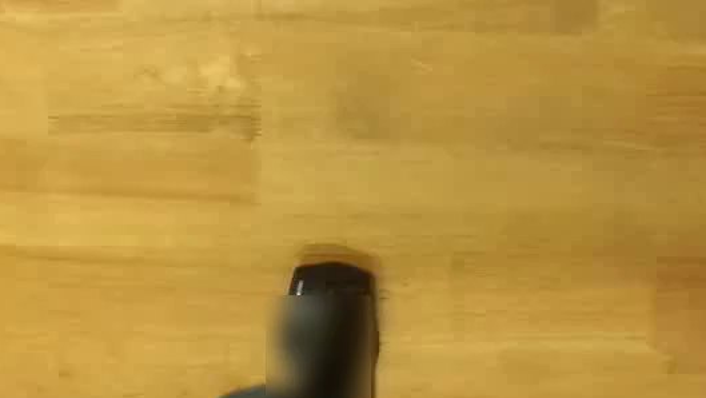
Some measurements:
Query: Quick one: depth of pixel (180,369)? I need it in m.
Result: 0.714
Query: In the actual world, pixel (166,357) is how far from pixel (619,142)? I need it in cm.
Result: 35.1
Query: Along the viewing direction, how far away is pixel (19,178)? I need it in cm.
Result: 66.5
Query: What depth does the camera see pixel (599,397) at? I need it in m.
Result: 0.708
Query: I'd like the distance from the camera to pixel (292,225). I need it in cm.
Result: 66.8
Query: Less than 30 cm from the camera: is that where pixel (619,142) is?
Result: no
